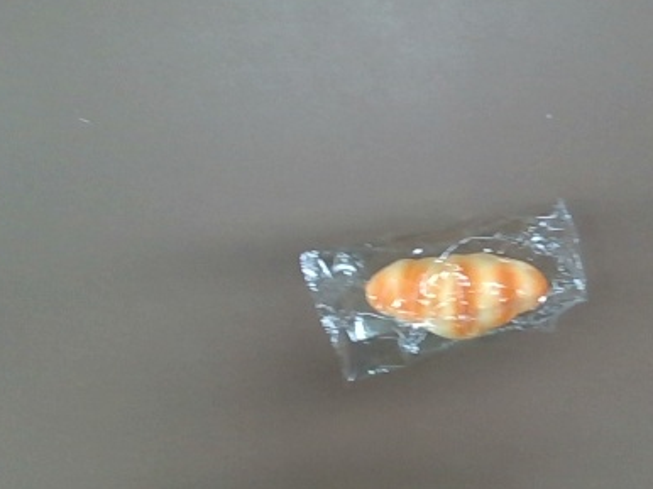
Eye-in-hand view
| distance between the point at (242, 16) and the point at (491, 139) (millimetres) | 191 |
| depth reading for the point at (119, 7) (millimetres) | 477 |
| distance camera to the point at (322, 219) (millimetres) | 491 |
| the point at (515, 105) depth value (millimetres) | 461 |
| the point at (626, 352) distance to camera (millimetres) | 487 |
| direct distance the point at (626, 352)–the point at (462, 126) (millimetres) | 219 |
| camera depth of the point at (242, 16) (millimetres) | 469 |
